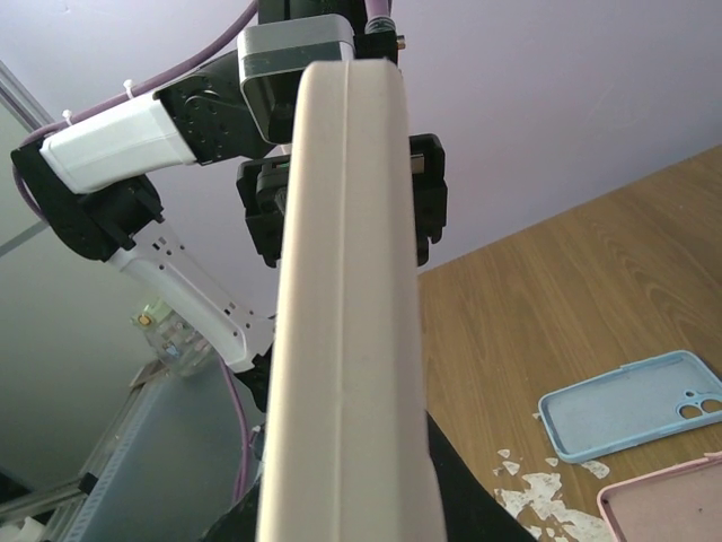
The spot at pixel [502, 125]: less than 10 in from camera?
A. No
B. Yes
A
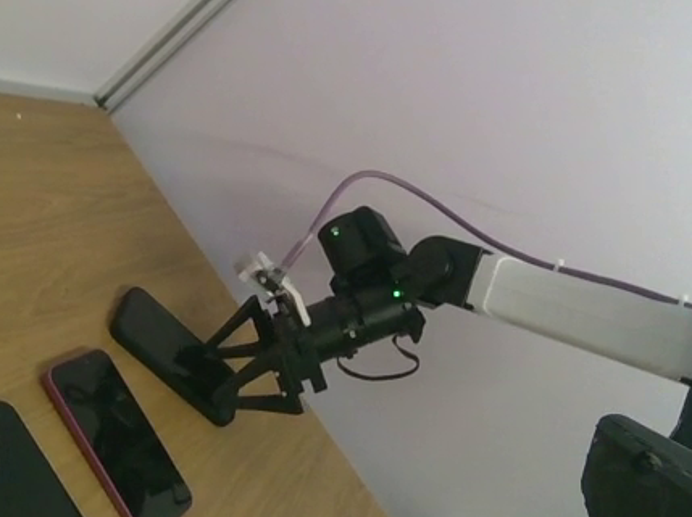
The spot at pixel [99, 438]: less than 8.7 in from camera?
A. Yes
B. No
B
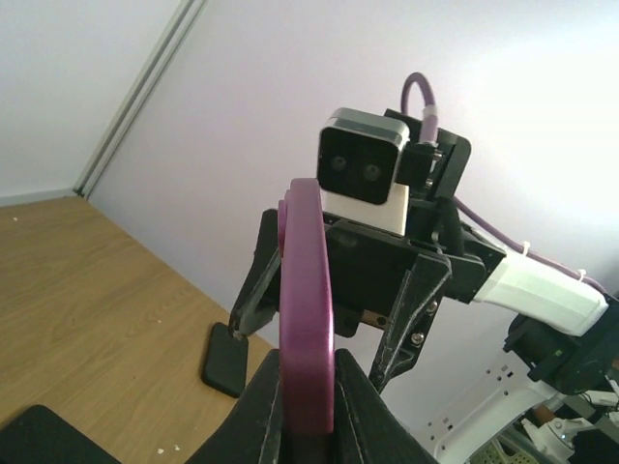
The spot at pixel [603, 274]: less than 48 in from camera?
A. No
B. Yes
B
